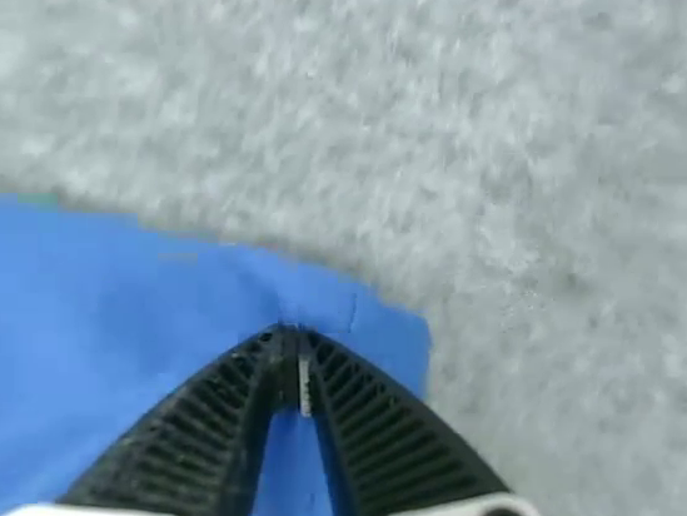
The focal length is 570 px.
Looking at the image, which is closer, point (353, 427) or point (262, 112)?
point (353, 427)

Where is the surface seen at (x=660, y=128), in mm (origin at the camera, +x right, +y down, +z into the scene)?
(88, -36, 161)

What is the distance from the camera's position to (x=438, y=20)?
0.515 feet

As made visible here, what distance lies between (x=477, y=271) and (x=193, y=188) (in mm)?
80

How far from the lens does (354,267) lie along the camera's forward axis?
158mm

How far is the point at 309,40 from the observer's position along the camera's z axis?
150 millimetres

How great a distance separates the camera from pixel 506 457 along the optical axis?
16.0 cm

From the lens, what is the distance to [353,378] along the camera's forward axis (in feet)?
0.366

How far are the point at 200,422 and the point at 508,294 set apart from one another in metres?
0.096

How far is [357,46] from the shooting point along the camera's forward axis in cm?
15.3

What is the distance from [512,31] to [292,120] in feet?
0.221

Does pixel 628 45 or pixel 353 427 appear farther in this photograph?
pixel 628 45

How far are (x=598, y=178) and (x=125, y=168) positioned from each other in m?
0.127

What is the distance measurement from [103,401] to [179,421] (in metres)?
0.051

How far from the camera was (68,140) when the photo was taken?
5.49 inches

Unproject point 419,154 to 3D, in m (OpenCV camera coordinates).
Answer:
(0.021, -0.029, 0.160)

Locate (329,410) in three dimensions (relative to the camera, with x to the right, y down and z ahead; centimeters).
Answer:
(-0.3, 2.8, 10.4)

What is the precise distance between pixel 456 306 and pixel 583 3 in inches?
3.55

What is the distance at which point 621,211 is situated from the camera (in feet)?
0.523

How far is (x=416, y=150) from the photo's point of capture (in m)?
0.160

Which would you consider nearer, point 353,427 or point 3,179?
point 353,427
